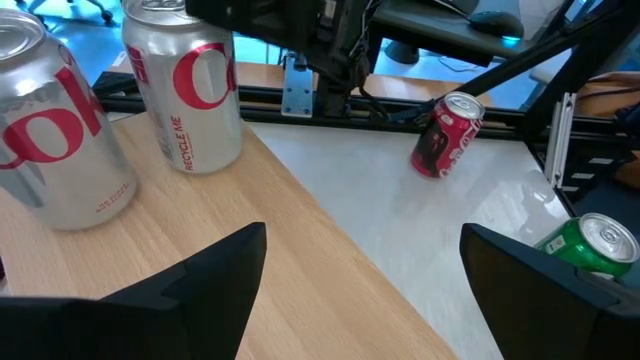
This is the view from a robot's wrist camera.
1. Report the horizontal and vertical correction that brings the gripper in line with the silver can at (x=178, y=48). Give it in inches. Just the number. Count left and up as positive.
3.6, 2.6
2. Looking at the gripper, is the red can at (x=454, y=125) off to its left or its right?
right
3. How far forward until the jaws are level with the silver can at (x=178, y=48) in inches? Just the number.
3.8
